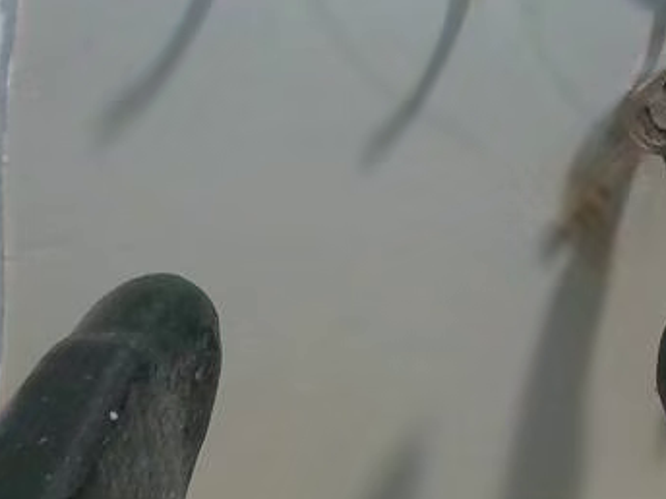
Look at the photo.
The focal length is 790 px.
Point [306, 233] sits 20.4 centimeters from the camera.
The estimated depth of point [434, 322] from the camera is 22.0 centimeters.
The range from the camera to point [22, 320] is 19.2 centimeters.
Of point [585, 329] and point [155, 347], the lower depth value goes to point [155, 347].
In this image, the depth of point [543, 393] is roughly 23.6 centimeters.
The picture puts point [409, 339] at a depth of 21.9 centimeters.
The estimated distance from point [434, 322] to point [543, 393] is 4.5 centimeters.
